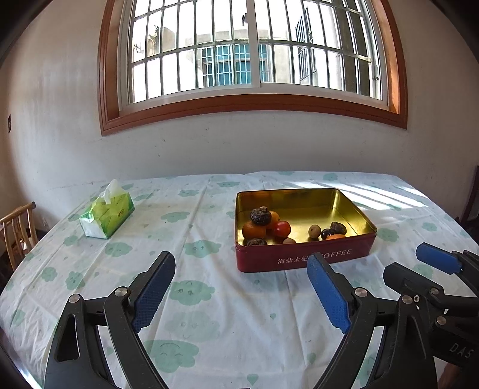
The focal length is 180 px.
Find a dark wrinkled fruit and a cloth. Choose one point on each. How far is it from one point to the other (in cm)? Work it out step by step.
Dark wrinkled fruit: pixel (260, 215), depth ≈ 30.1 cm
Cloth: pixel (242, 330), depth ≈ 17.7 cm
Offset across the image ≈ 13.1 cm
Depth offset = 30.1 - 17.7 = 12.4 cm
Total distance = √(offset across the image² + depth offset²) = √(13.1² + 12.4²) = 18.0 cm
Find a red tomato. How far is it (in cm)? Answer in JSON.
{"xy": [281, 229], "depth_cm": 31.4}
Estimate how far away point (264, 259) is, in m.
0.245
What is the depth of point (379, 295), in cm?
18.3
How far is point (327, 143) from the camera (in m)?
0.683
